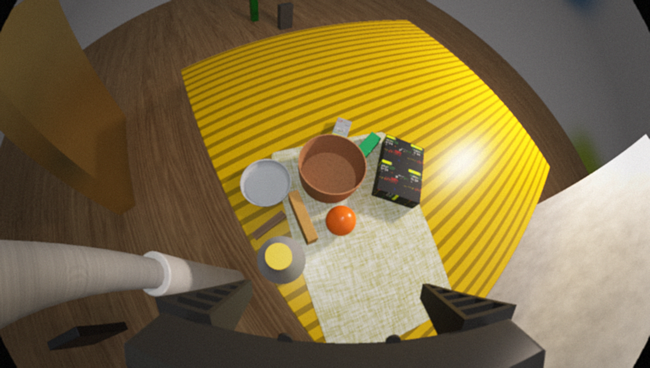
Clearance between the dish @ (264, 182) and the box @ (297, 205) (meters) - 0.006 metres
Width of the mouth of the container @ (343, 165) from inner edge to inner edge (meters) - 0.126 metres
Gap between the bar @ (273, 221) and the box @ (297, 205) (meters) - 0.015 metres
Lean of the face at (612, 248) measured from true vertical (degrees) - 0°
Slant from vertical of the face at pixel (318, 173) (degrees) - 90°
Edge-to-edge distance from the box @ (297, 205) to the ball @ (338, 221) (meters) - 0.025 metres
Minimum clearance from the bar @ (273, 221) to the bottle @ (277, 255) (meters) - 0.037 metres
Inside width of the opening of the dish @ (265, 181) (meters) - 0.098 metres
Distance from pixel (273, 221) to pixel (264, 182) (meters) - 0.085 metres
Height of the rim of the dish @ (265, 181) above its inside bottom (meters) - 0.016 metres
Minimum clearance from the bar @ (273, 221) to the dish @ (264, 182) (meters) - 0.014 metres
